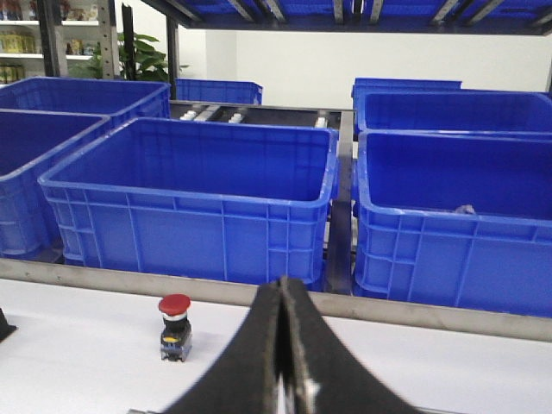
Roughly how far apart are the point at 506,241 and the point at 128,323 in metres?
0.509

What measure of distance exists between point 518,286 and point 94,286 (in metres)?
0.615

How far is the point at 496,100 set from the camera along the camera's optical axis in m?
1.037

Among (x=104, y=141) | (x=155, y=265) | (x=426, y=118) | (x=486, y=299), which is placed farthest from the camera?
(x=426, y=118)

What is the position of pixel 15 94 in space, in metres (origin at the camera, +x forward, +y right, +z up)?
(1.164, -0.701, 0.279)

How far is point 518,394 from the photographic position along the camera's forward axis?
1.594 feet

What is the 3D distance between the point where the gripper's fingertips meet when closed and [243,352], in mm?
38

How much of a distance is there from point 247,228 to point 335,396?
0.528 m

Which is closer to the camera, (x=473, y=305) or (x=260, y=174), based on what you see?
(x=473, y=305)

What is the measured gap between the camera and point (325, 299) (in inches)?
24.05

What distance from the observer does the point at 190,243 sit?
623 mm

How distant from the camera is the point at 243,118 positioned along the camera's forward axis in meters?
1.489

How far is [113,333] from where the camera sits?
57.3cm

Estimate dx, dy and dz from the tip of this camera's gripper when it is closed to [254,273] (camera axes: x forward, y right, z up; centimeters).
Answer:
(51.1, -3.0, -8.2)

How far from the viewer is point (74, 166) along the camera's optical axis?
0.686m

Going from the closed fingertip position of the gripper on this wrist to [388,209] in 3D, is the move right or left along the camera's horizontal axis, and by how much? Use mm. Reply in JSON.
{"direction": "right", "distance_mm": 144}

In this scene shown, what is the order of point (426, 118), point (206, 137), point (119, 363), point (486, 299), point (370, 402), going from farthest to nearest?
point (426, 118)
point (206, 137)
point (486, 299)
point (119, 363)
point (370, 402)

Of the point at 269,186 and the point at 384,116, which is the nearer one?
the point at 269,186

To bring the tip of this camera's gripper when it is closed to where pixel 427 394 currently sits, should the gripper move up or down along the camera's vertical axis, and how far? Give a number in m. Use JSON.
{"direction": "down", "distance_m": 0.191}

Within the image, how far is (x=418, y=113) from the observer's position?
1076 mm

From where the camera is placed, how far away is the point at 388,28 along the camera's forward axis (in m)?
2.199

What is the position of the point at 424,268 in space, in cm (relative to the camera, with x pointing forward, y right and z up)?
(57.2, 20.3, -9.6)

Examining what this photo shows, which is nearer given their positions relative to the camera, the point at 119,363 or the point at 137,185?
the point at 119,363

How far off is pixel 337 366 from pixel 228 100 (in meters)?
2.187

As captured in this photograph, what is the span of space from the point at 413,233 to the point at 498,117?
67.2cm

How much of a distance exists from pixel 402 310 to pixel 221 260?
0.267 metres

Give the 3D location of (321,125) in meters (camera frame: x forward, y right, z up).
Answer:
(1.402, 0.158, 0.236)
